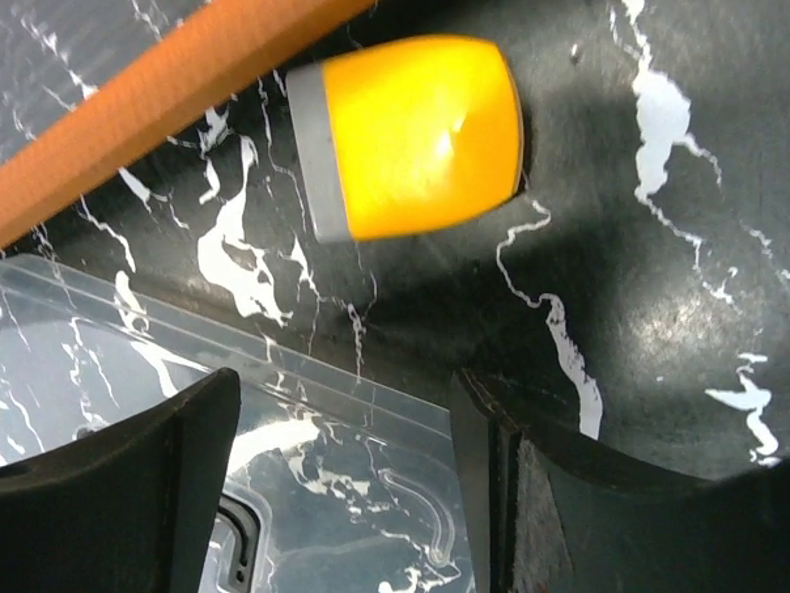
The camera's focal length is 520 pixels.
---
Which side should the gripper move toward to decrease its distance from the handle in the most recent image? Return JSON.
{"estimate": "left"}
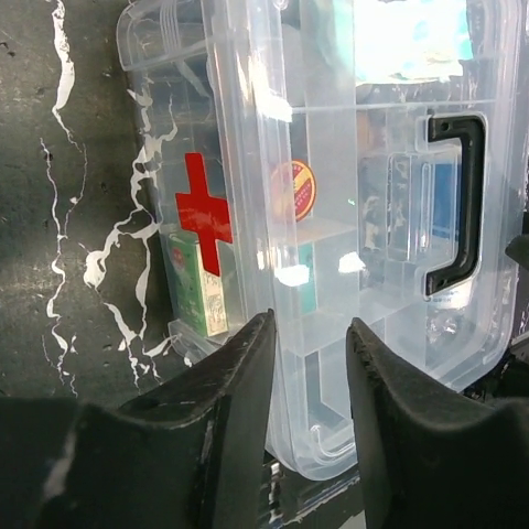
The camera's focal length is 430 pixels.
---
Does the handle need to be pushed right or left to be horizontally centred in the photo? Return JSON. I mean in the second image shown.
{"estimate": "left"}
